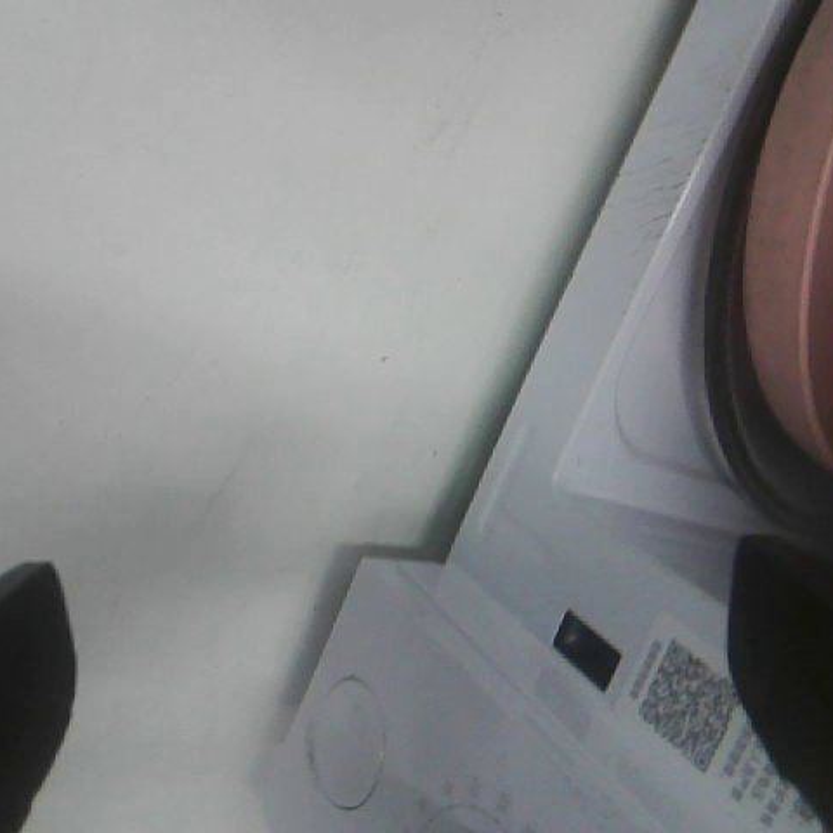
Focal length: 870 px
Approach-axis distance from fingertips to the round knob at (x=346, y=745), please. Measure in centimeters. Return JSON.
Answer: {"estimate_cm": 9.3}
